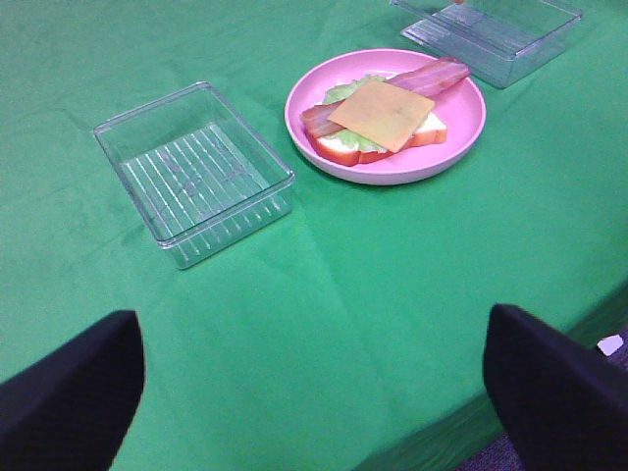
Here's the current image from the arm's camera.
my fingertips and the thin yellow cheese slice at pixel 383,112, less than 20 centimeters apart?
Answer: No
